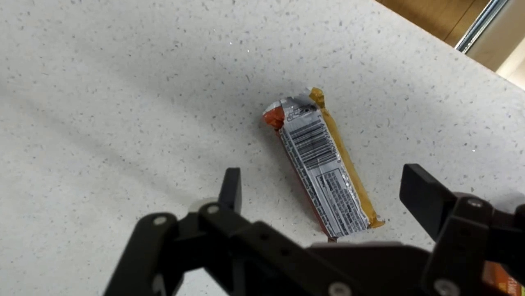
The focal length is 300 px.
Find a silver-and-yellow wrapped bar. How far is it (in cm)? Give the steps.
Location: (324, 172)
Endpoints: (288, 96), (352, 233)
Apparent size = sqrt((352 - 288)^2 + (233 - 96)^2) = 151 px
Physical size: about 11.4 cm
Depth = focal length * physical size / apparent size = 300 * 11.4 / 151 = 22.6 cm
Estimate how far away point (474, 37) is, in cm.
32.2
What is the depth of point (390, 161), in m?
0.232
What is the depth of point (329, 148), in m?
0.212
